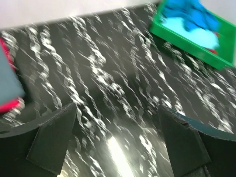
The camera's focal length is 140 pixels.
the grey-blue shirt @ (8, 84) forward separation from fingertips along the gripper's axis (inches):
6.2
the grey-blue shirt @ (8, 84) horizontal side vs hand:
left
